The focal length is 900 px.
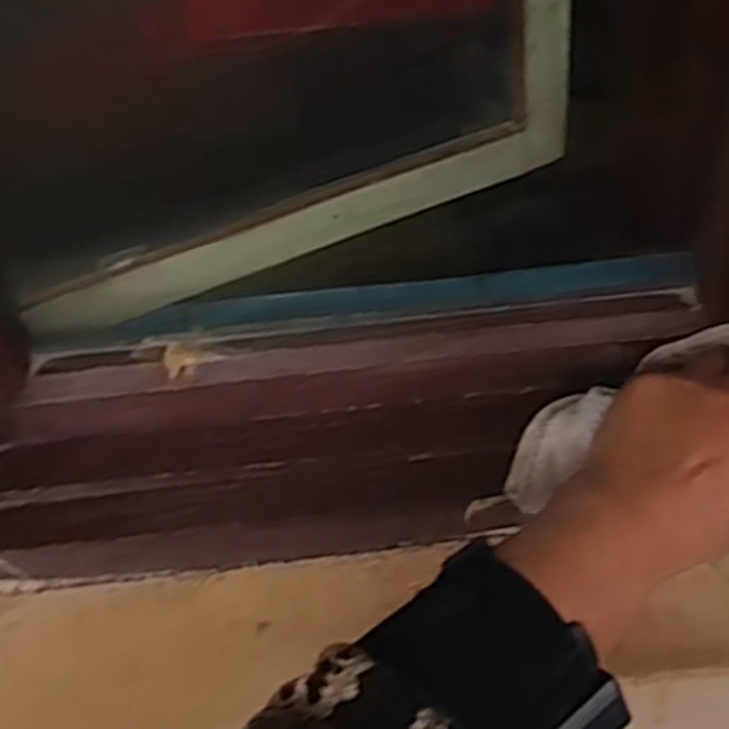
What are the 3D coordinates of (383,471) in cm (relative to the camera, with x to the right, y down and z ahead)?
(1.3, 5.8, 50.1)

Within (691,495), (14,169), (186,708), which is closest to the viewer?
(691,495)

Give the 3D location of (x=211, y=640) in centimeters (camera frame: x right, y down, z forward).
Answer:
(-7.5, 14.4, 49.8)

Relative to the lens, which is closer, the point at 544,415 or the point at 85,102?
the point at 544,415

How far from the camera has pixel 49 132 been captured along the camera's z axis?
94.2cm

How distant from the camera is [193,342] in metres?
0.504

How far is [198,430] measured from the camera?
50.9 cm

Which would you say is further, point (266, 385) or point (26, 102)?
point (26, 102)

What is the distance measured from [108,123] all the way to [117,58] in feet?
0.213

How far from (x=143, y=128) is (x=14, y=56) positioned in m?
0.128

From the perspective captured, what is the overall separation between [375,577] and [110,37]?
0.682 meters

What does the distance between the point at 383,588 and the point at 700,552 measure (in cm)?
18.3

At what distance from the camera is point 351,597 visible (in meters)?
0.496

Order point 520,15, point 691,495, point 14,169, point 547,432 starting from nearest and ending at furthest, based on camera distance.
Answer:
point 691,495 < point 547,432 < point 520,15 < point 14,169

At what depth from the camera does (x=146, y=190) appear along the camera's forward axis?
3.272 ft

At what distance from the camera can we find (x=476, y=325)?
0.494 m

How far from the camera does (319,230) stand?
1.969ft

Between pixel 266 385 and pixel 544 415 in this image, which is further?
pixel 266 385

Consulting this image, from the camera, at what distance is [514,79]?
22.65 inches

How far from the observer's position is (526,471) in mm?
444

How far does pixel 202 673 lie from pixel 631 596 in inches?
9.22

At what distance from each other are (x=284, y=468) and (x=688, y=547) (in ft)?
0.747

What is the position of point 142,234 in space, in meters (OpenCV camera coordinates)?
(-0.222, -0.136, 1.006)
